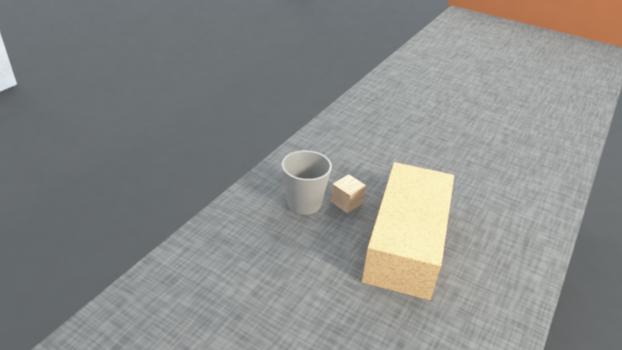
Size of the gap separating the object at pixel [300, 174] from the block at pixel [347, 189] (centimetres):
1.2 cm
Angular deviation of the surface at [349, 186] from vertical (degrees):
90 deg
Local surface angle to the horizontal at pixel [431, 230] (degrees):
0 deg
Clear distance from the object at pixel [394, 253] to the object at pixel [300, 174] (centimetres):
9.3 cm
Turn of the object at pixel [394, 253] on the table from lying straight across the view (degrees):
73 deg
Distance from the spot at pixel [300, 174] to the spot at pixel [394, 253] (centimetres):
25.2 cm
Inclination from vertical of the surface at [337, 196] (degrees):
0 deg
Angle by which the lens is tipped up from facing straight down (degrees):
53 deg
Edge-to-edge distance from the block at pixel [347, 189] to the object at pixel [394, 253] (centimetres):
3.7 cm
